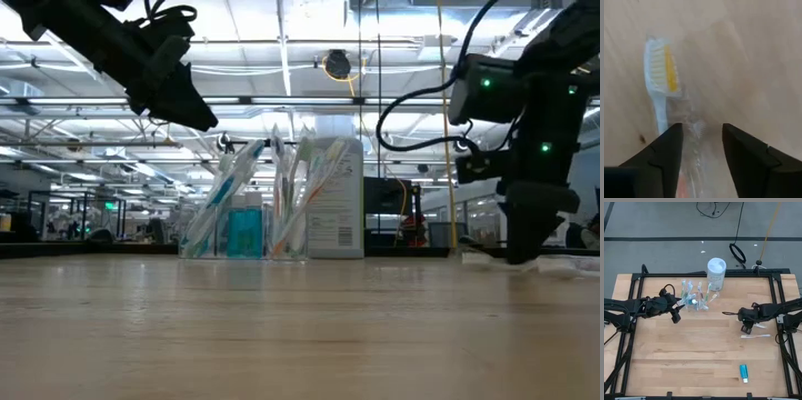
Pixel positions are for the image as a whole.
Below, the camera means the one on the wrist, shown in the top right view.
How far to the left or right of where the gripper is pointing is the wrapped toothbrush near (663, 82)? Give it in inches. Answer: left 0.9 inches
